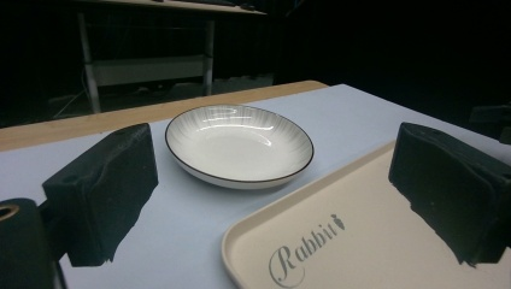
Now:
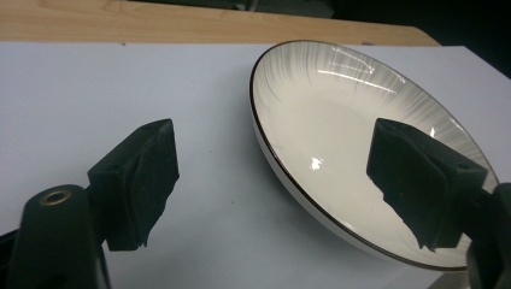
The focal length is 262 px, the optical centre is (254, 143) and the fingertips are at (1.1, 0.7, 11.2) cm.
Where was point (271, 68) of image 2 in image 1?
[182, 124]
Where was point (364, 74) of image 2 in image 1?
[244, 115]
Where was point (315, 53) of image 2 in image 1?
[210, 111]
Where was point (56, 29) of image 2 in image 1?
[61, 136]
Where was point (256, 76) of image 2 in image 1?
[169, 128]
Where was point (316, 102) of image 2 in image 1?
[218, 137]
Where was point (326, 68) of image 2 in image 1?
[220, 117]
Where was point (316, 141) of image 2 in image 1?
[216, 155]
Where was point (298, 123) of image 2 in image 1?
[205, 149]
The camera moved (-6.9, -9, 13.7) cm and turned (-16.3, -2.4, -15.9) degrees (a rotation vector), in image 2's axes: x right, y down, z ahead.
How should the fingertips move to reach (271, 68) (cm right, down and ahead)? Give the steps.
In image 1: (182, 124)
Lens distortion: small
With the camera's turn undone = (182, 124) rotated by (16.3, 2.4, 15.9) degrees = (208, 28)
Disparity in x = 208 - 271 = -63 px
Pixels from centre = 208 - 254 = -46 px
Depth = (focal length × move right - pixels from centre × move ahead) / disparity = (262 × (-6.9) - (-46) × 13.7) / (-63) = (-1807.8 - (-630.2)) / (-63) = -1177.6 / (-63) = 18.7 cm
Right of the camera = (x - centre x) × depth / focal length = (271 - 254) × 18.7 / 262 = 1.2 cm
Down from the camera = (y - centre y) × depth / focal length = (68 - 143) × 18.7 / 262 = -5.4 cm
Offset = (right, down, depth) - fingertips = (1.2, -5.4, 18.7) - (1.1, 0.7, 11.2) = (0.1, -6.1, 7.5) cm
Between the fingers? no
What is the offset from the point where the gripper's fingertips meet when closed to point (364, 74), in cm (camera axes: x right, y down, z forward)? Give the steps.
In image 1: (244, 115)
Lens distortion: small
With the camera's turn undone = (244, 115) rotated by (16.3, 2.4, 15.9) degrees = (274, 36)
Disparity in x = 274 - 364 = -90 px
Pixels from centre = 274 - 254 = 20 px
Depth = (focal length × move right - pixels from centre × move ahead) / disparity = (262 × (-6.9) - 20 × 13.7) / (-90) = (-1807.8 - 274) / (-90) = -2081.8 / (-90) = 23.1 cm
Right of the camera ≈ 9.8 cm
Down from the camera ≈ -6.2 cm
Offset = (right, down, depth) - fingertips = (9.8, -6.2, 23.1) - (1.1, 0.7, 11.2) = (8.7, -6.9, 11.9) cm
Between the fingers? no
